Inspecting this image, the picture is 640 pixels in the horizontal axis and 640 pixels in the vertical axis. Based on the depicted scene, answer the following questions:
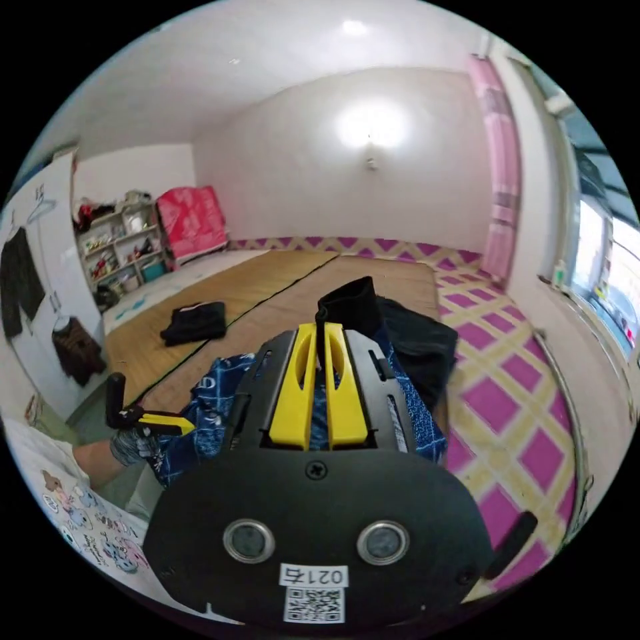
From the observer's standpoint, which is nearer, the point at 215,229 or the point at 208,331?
the point at 208,331

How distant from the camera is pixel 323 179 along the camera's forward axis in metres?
1.55

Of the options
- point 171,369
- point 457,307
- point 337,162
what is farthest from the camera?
point 337,162

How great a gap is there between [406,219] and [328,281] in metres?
1.02

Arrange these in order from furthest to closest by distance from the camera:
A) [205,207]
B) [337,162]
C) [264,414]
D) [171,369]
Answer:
[205,207] > [337,162] > [171,369] > [264,414]

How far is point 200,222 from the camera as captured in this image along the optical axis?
6.742 ft

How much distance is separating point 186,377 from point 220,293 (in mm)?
705

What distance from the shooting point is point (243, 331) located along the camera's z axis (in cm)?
73.2

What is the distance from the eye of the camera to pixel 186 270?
74.05 inches

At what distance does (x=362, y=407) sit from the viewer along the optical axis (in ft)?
0.23

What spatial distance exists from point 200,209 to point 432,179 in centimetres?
279.7

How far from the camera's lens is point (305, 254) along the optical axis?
1.77 meters

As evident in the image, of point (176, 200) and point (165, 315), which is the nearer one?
point (165, 315)

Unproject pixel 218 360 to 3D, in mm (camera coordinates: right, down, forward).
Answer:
(-341, 116, 563)

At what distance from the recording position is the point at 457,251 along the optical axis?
1334mm

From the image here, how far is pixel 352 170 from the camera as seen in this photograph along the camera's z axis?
1407 mm

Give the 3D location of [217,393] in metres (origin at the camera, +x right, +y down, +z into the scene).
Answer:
(-0.288, 0.188, 0.457)

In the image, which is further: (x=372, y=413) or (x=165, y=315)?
(x=165, y=315)

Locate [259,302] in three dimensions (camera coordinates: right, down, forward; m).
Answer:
(-0.324, -0.118, 0.939)

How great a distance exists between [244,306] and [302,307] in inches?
11.97

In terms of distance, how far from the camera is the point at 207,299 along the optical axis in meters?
1.04

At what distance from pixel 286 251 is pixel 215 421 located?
1937mm
